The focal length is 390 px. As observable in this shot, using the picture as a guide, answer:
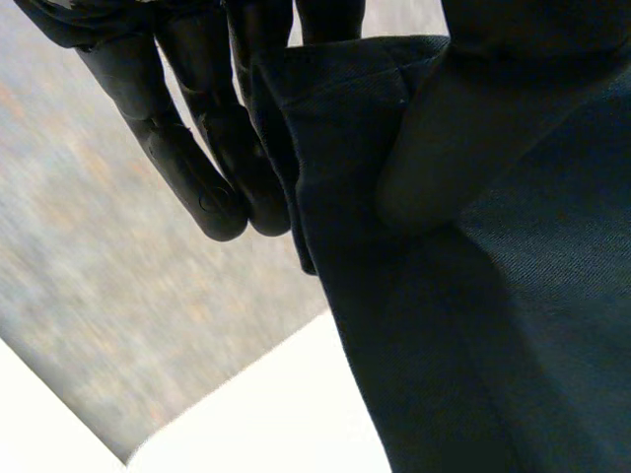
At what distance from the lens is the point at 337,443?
19.89 inches

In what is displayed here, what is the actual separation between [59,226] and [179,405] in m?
0.376

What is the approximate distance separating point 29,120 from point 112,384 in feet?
1.460

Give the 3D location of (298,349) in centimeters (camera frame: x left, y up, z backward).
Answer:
(3.3, -20.2, -71.3)

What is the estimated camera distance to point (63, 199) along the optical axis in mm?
595

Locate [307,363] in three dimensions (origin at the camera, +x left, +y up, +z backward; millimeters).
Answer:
(16, -215, -672)

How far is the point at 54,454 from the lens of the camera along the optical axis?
567 millimetres

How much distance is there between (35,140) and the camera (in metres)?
0.570

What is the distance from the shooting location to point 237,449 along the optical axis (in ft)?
1.873

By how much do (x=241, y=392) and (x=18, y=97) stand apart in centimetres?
57.8

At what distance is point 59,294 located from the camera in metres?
0.616

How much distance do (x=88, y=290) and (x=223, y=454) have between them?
339mm

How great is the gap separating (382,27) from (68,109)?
554 millimetres

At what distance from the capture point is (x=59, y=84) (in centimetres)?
56.8

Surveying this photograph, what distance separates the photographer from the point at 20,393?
574mm

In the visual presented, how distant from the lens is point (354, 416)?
0.535 m

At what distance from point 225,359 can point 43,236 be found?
36.3 centimetres

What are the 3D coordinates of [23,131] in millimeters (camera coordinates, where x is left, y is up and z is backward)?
(430, 159, -563)
